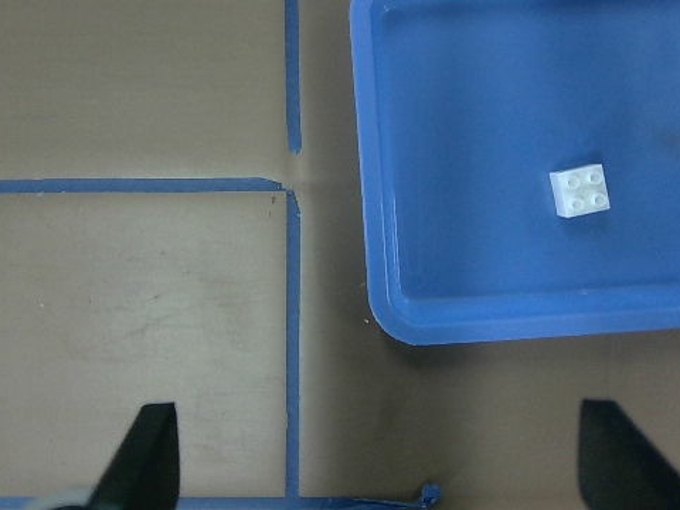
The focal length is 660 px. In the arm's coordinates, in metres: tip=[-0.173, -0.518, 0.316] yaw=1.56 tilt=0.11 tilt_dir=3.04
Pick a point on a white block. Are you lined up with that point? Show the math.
White block: pixel (580, 187)
Where the gripper would land: (347, 249)
Gap right in the picture ≈ 0.164 m
Gap up in the picture ≈ 0.043 m
Picture right, in the arm's axes = (cos(yaw), sin(yaw)) = (cos(1.56), sin(1.56)) = (0.011, 1.000)
Picture up, in the arm's axes = (-sin(yaw), cos(yaw)) = (-1.000, 0.011)
Move = gap right × picture right + gap up × picture up = 0.164 × (0.011, 1.000) + 0.043 × (-1.000, 0.011) = (-0.041, 0.164) m
Target = tip + move = (-0.173, -0.518) + (-0.041, 0.164) = (-0.214, -0.354) m
Length of the move = √((-0.041)² + 0.164²) = 0.169 m
Lined up (within 0.02 m)? 0.169 ≥ 0.02, so no
